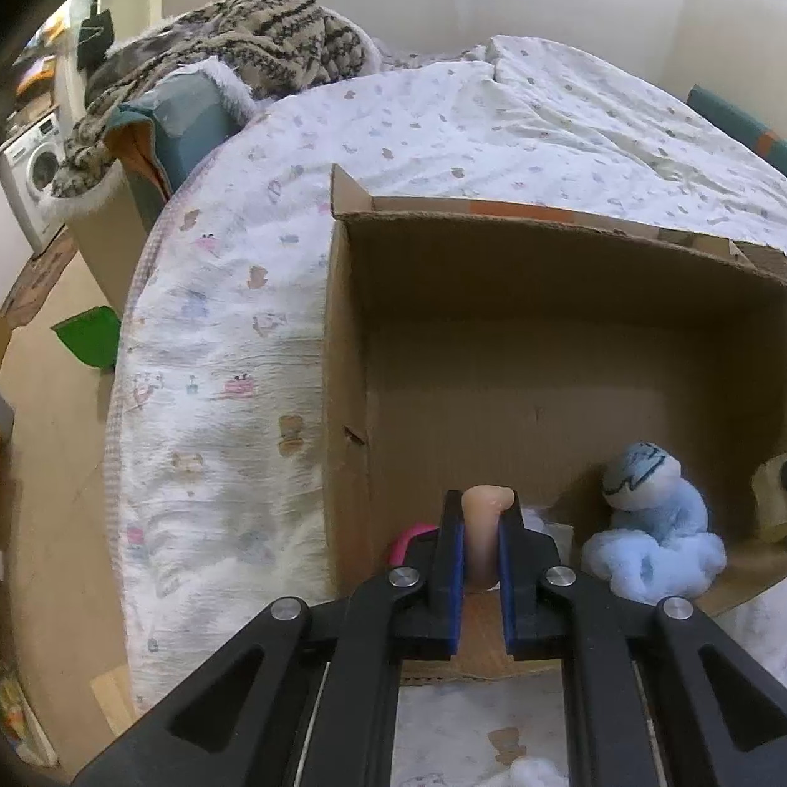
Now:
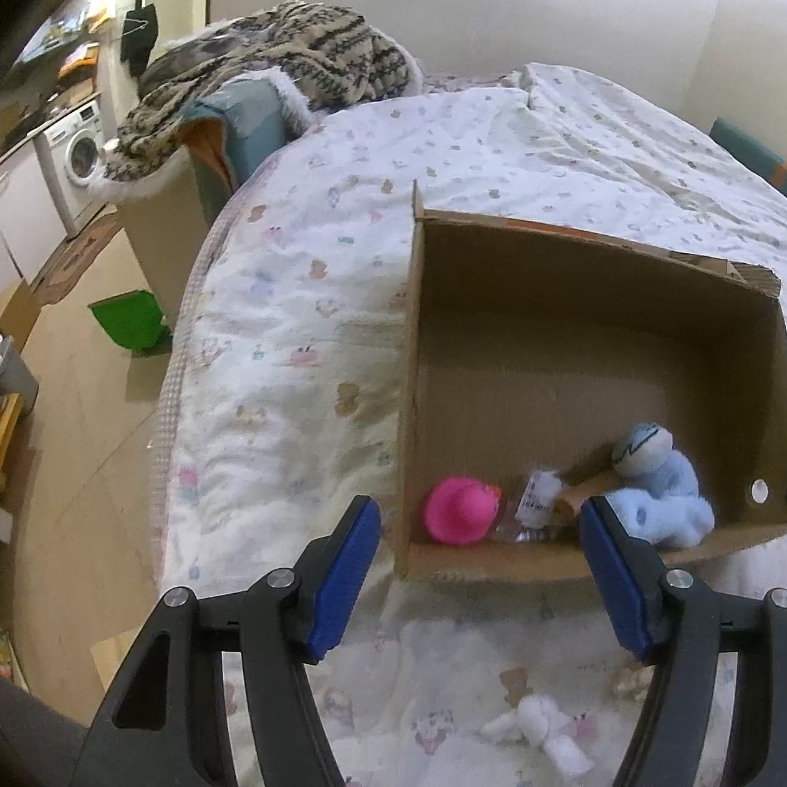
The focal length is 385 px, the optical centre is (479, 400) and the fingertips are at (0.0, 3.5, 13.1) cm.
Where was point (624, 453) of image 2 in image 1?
[622, 485]
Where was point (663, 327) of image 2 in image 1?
[658, 320]
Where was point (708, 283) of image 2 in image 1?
[708, 268]
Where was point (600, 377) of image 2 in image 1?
[587, 387]
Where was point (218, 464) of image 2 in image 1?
[161, 522]
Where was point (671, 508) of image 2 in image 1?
[681, 556]
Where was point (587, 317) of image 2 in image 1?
[567, 314]
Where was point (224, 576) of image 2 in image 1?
[182, 649]
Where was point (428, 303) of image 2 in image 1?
[369, 313]
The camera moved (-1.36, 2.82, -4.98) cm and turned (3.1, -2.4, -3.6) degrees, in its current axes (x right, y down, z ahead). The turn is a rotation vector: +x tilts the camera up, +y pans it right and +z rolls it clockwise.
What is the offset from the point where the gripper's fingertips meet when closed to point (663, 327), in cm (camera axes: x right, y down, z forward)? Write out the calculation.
In image 1: (658, 320)
Lens distortion: too large to triangulate
Depth ≈ 30.2 cm
Right of the camera ≈ 15.9 cm
Down from the camera ≈ -6.3 cm
From the fingertips = (right, down, depth) - fingertips = (15.9, -6.3, 30.2) - (0.0, 3.5, 13.1) = (15.9, -9.8, 17.1) cm
Between the fingers? no
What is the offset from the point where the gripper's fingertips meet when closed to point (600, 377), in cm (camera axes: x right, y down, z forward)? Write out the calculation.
In image 1: (587, 387)
Lens distortion: small
With the camera's turn undone = (587, 387) rotated by (-3.1, 2.4, 3.6) degrees = (605, 415)
Parallax in y = 415 - 377 = 38 px
Pixels from centre = 415 - 400 = 15 px
Depth = (focal length × move down - pixels from centre × move ahead) / parallax = (385 × 2.82 - 15 × (-4.98)) / 38 = (1085.7 - (-74.7)) / 38 = 1160.4 / 38 = 30.5 cm
Right of the camera ≈ 10.0 cm
Down from the camera ≈ -1.9 cm
From the fingertips = (right, down, depth) - fingertips = (10.0, -1.9, 30.5) - (0.0, 3.5, 13.1) = (10.0, -5.4, 17.4) cm
Between the fingers? no
